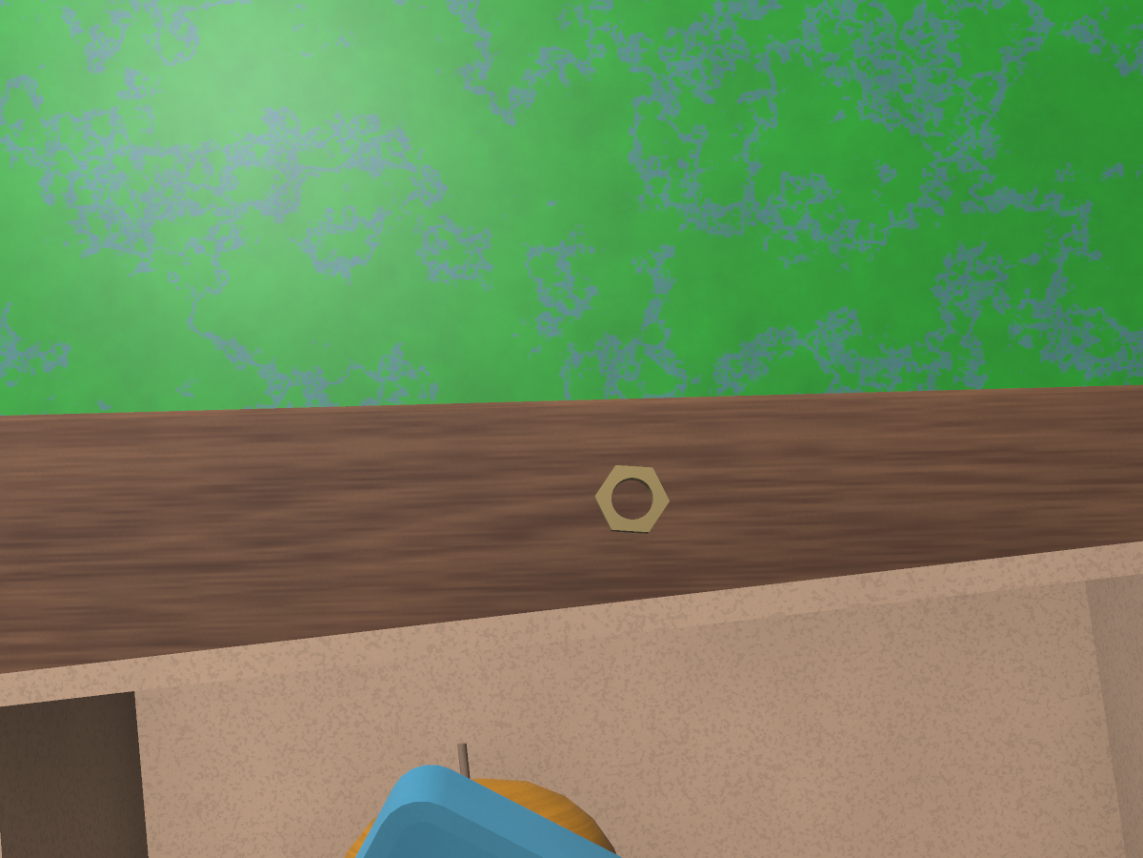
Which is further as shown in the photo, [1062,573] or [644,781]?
[644,781]

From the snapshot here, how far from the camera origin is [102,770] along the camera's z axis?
0.440m

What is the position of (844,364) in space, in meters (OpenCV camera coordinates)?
(0.203, -0.048, 1.197)

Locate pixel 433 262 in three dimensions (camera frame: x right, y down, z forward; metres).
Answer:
(-0.103, -0.124, 1.207)

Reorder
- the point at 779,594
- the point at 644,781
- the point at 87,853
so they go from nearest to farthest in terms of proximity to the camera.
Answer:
the point at 779,594, the point at 87,853, the point at 644,781

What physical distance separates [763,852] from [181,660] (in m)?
0.195

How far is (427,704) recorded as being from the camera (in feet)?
1.571

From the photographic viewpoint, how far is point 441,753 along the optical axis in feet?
1.565

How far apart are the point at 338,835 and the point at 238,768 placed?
36 millimetres

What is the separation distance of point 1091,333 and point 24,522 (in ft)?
2.968

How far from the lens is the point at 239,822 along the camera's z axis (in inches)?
18.71

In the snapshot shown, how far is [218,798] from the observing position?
476mm

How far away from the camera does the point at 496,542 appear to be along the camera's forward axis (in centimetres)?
48.7

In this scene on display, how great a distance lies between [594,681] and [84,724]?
14.6 cm

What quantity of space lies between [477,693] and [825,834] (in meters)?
0.110

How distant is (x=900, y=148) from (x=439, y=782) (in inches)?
36.71

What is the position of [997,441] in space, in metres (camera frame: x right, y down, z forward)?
(0.129, 0.004, 0.489)

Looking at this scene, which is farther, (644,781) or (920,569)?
(644,781)

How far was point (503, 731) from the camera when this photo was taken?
0.478 meters

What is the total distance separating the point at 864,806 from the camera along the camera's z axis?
1.558 ft

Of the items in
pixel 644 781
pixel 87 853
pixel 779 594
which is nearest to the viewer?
pixel 779 594

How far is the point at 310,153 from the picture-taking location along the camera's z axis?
121.7 centimetres
